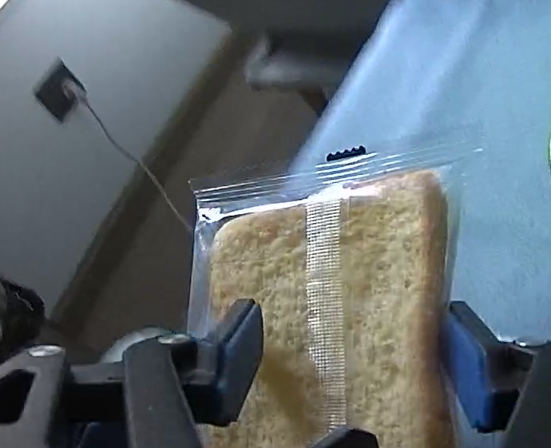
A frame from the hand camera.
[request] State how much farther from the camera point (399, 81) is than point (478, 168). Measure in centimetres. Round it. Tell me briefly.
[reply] By about 6 cm.
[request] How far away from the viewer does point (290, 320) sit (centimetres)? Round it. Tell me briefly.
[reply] Roughly 14 cm.
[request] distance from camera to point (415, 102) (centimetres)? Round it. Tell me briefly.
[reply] Looks like 27 cm.
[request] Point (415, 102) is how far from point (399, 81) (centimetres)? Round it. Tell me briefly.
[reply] Roughly 2 cm in a straight line.
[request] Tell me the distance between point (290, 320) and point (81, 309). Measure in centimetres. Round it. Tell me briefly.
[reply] It's about 101 cm.
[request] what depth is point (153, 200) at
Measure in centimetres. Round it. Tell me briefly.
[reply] Roughly 116 cm.
